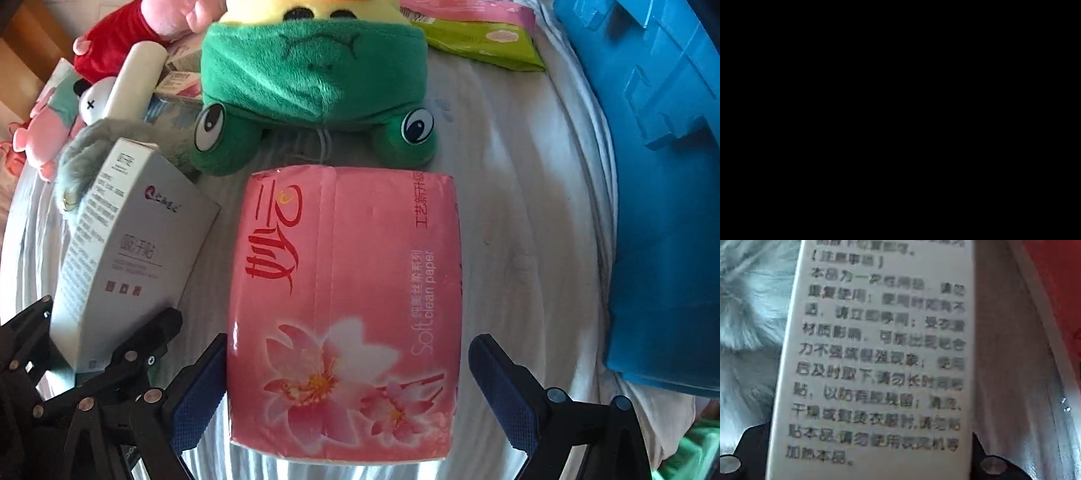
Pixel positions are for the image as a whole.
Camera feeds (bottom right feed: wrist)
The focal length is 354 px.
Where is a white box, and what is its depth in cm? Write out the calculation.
Position in the image: (881, 323)
Edge pixels: (787, 328), (974, 346)
Size in the image = √((974 - 787)² + (346 - 328)²) = 188 px
True size ≈ 3.9 cm
Depth = focal length × true size / size in the image = 354 × 3.9 / 188 = 7.3 cm
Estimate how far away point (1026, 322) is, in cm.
19.4
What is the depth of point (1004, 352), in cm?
19.0
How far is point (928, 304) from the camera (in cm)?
7.3
